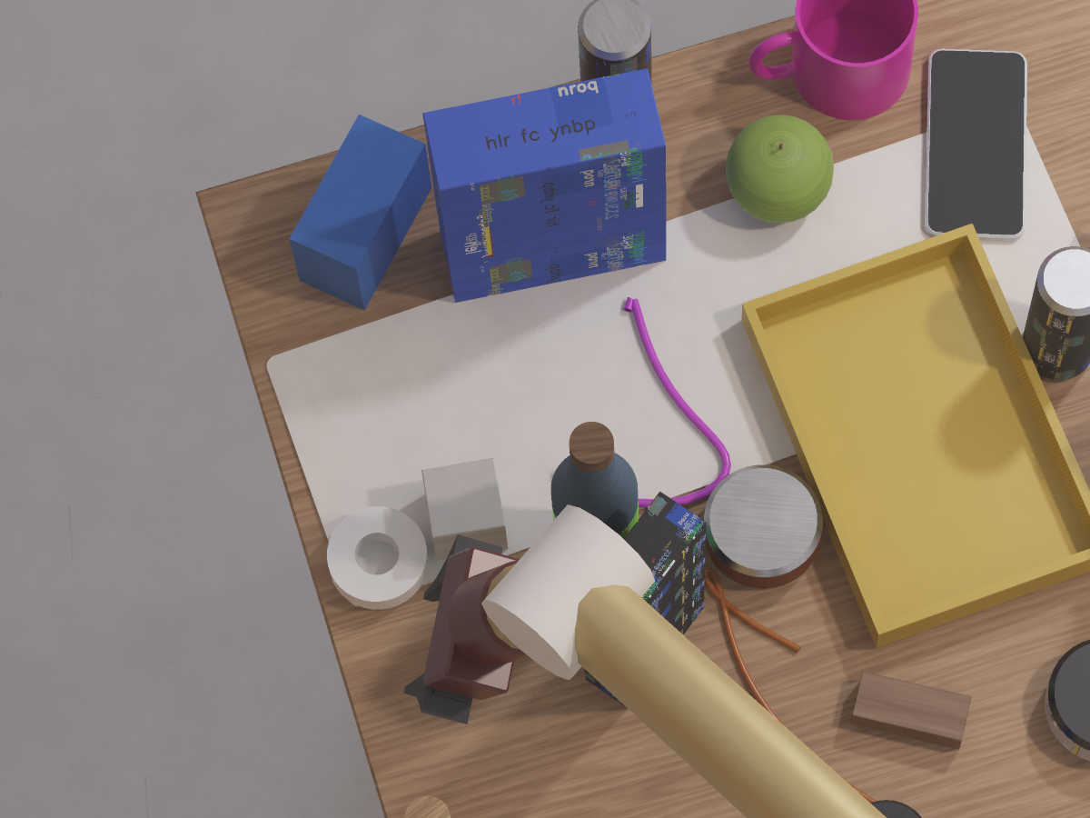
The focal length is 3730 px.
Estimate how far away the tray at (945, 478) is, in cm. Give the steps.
True size ≈ 27.3 cm
Endpoints: (857, 264), (997, 603)
Size in the image = √((997 − 857)² + (603 − 264)²) = 367 px
Depth = focal length × true size ÷ size in the image = 3730 × 27.3 ÷ 367 = 277.5 cm
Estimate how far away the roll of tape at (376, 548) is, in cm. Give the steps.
True size ≈ 7.6 cm
Endpoints: (369, 507), (386, 608)
Size in the image = √((386 − 369)² + (608 − 507)²) = 102 px
Depth = focal length × true size ÷ size in the image = 3730 × 7.6 ÷ 102 = 277.9 cm
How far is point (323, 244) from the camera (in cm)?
270.0
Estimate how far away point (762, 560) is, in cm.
265.3
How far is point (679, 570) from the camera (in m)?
2.517
